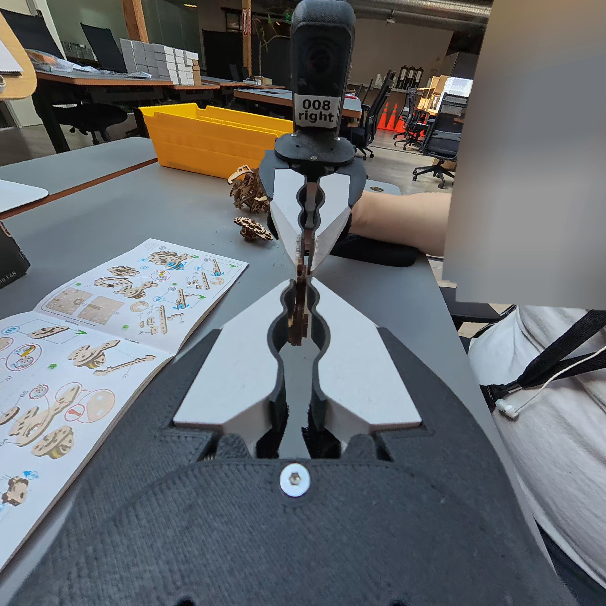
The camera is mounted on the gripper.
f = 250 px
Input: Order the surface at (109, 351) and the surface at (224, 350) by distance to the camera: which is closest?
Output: the surface at (224, 350)
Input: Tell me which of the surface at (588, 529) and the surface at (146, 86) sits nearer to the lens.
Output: the surface at (588, 529)
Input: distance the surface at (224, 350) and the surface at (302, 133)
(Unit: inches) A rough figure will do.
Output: 9 in
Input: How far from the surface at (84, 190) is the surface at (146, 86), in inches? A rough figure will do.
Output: 108 in
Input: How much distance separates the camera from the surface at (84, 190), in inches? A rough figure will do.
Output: 17 in
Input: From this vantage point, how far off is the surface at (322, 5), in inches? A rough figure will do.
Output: 6 in
